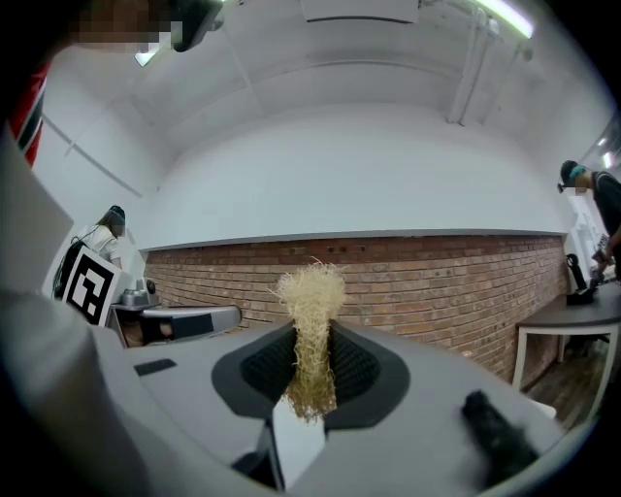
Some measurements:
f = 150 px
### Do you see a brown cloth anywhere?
No.

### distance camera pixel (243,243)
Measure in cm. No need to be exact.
96

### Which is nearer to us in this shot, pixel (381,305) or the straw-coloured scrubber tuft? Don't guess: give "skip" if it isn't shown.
straw-coloured scrubber tuft

